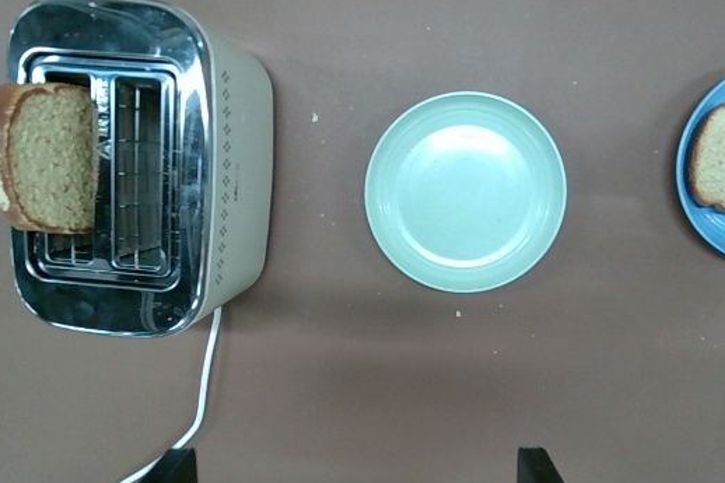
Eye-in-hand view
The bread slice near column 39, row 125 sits 34.4 cm from the gripper's fingertips.
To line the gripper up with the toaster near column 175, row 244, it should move 15.4 cm left and 4.8 cm up.
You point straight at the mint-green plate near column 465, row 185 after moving 8.2 cm right and 9.7 cm up.
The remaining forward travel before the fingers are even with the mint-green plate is 40.3 cm.
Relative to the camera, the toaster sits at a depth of 40.6 cm.
